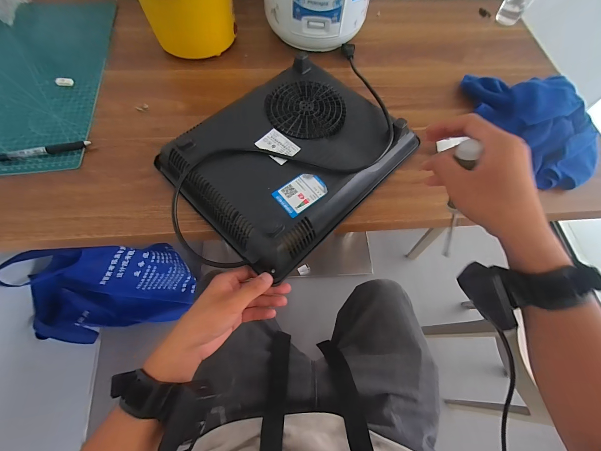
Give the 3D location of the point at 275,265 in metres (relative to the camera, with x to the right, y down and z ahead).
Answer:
(-0.032, 0.051, 0.337)

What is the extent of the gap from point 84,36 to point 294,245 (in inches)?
25.59

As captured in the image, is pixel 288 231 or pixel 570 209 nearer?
pixel 288 231

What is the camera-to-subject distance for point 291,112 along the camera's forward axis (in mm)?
416

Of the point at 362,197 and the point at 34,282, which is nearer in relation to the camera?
the point at 362,197

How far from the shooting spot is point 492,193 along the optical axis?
24.0 centimetres

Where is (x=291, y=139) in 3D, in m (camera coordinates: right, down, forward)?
(-0.013, -0.126, 0.393)

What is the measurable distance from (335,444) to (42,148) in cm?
62.3

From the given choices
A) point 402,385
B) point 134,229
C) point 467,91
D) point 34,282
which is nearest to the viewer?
point 134,229

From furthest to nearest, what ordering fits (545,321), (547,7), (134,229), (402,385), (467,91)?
1. (547,7)
2. (467,91)
3. (402,385)
4. (134,229)
5. (545,321)

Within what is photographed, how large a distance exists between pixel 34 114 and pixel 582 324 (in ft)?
2.616

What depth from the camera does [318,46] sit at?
543mm

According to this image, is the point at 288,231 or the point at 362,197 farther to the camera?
the point at 362,197

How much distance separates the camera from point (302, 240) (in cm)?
34.7

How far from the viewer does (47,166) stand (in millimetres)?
416

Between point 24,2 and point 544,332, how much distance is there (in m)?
1.076

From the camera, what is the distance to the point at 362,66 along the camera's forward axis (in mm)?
538

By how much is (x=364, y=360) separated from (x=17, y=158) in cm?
66.2

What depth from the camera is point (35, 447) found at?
75.2 cm

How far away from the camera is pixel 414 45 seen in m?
0.605

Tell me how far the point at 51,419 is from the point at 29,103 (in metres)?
0.906

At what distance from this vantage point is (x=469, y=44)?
0.626 m

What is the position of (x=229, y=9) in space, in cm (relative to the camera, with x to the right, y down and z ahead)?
(-13.4, -40.8, 50.7)
